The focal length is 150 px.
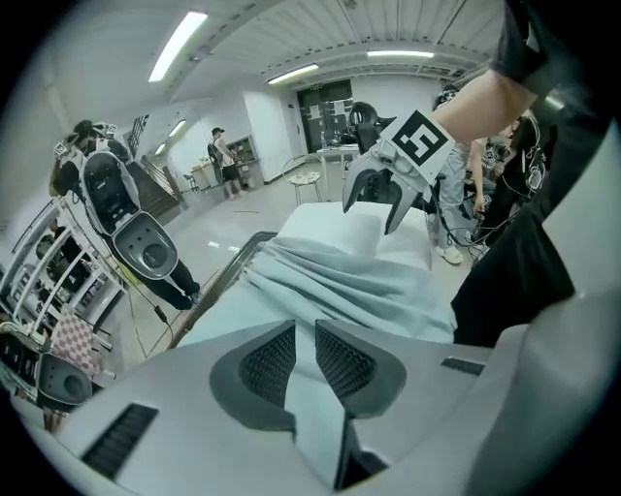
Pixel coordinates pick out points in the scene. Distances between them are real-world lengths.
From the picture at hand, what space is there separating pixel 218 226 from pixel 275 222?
1.076 meters

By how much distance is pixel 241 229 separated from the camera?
203.4cm

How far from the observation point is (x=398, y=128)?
14.2 cm

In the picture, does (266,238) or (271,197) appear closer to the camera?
(266,238)

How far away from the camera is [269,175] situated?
3.499 m

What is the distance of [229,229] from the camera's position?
2.103 m

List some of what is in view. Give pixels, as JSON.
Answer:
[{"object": "blue pillowcase", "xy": [320, 272]}]

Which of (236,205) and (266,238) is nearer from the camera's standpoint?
(266,238)

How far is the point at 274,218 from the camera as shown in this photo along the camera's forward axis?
2.095 metres

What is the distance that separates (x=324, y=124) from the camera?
392.4 cm

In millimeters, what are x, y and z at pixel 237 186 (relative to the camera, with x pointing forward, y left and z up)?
(3164, 1676, 1496)

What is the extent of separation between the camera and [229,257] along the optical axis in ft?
5.269

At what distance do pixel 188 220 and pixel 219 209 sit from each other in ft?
2.689

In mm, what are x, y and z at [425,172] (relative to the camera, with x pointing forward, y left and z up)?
(153, -162, 103)

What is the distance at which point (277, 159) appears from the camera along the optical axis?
3.555 metres

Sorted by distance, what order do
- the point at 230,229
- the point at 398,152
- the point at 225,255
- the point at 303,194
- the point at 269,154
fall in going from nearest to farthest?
the point at 398,152, the point at 225,255, the point at 230,229, the point at 303,194, the point at 269,154

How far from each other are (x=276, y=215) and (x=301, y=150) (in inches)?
139.72

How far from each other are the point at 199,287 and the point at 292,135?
15.337 ft
